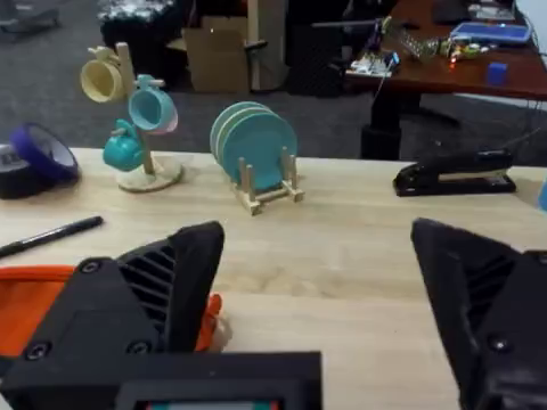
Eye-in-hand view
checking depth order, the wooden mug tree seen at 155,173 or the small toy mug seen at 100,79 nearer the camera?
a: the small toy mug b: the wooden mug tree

a

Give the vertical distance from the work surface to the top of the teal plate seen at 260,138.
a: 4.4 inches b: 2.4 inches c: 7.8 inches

a

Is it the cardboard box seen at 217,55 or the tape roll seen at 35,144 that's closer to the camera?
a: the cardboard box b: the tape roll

b

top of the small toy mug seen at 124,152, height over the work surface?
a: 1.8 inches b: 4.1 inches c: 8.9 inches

b

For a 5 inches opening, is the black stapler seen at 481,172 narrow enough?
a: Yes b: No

a

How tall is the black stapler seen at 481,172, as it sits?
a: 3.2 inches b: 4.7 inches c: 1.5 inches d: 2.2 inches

d

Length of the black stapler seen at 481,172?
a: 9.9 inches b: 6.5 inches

b

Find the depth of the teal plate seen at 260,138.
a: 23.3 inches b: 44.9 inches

a

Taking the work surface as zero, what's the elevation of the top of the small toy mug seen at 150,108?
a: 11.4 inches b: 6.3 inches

b

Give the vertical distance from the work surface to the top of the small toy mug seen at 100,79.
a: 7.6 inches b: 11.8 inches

a

